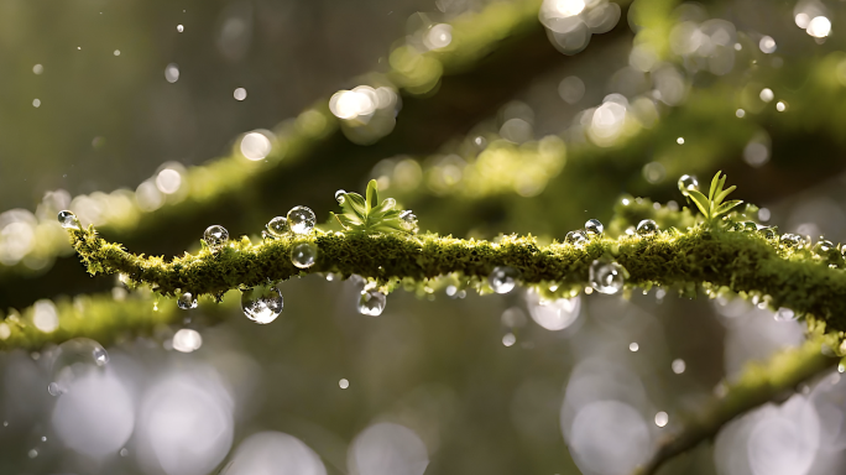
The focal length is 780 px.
3 centimetres wide hole, the small green sprout near [370, 213] pass or not
(Y/N)
Answer:
Y.
Report the depth value at the small green sprout near [370, 213]. [cm]
Answer:
Roughly 14.8 centimetres.
